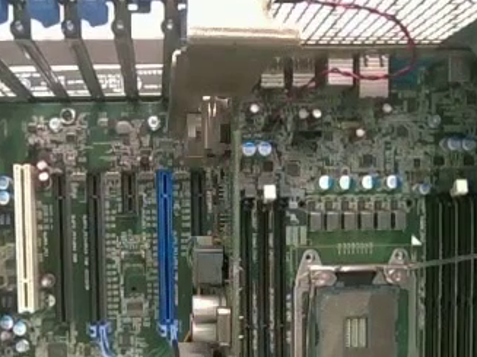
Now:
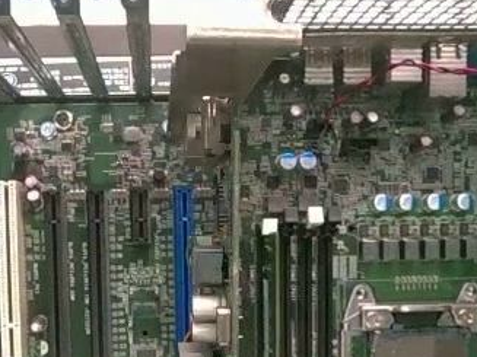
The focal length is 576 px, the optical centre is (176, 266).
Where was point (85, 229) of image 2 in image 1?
[85, 204]
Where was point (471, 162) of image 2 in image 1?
[400, 150]
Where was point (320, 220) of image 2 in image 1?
[273, 196]
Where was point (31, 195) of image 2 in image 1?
[41, 177]
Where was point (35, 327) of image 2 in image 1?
[45, 283]
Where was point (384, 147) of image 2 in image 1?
[328, 138]
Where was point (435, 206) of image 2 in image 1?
[369, 186]
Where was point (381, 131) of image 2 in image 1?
[326, 125]
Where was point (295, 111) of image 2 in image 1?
[254, 109]
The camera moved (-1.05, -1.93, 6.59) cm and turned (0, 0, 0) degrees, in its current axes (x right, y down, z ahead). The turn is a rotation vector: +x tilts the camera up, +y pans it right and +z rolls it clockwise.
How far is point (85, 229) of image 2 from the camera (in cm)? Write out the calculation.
In image 1: (85, 204)
Lens distortion: small
With the camera's turn undone = (85, 204) rotated by (0, 0, 0) degrees = (85, 204)
Shift in y = 204 - 229 = -25 px
Pixels from centre = 204 - 266 = -62 px
Depth = (focal length * move down - pixels from centre * move ahead) / shift = (576 * (-1.93) - (-62) * 6.59) / (-25) = (-1111.68 - (-408.58)) / (-25) = -703.1 / (-25) = 28.1 cm
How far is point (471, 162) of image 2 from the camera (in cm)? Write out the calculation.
In image 1: (400, 150)
Lens distortion: small
With the camera's turn undone = (400, 150) rotated by (0, 0, 0) degrees = (400, 150)
Shift in x = 400 - 471 = -71 px
Pixels from centre = 400 - 176 = 224 px
Depth = (focal length * move right - pixels from centre * move ahead) / shift = (576 * (-1.05) - 224 * 6.59) / (-71) = (-604.8 - 1476.16) / (-71) = -2080.96 / (-71) = 29.3 cm
